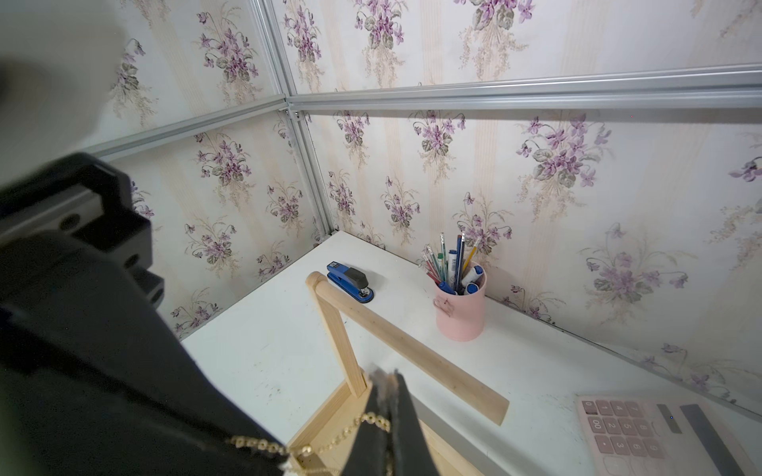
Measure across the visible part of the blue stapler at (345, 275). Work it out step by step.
Physical size ≈ 13.8 cm
Edges: (330, 263), (373, 297)
Apparent size = sqrt((373 - 330)^2 + (297 - 263)^2) = 55 px
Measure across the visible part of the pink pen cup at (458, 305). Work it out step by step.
Physical size ≈ 8.9 cm
Edges: (433, 304), (484, 307)
Apparent size = sqrt((484 - 433)^2 + (307 - 304)^2) = 51 px
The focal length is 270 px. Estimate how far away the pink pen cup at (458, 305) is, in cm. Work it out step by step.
Distance from the camera = focal length * physical size / apparent size = 270 * 8.9 / 51 = 47.1 cm
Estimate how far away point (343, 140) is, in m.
0.693
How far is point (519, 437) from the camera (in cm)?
37.7
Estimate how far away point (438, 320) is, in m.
0.516
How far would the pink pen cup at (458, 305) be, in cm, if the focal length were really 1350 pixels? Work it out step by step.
Distance from the camera = focal length * physical size / apparent size = 1350 * 8.9 / 51 = 235.6 cm
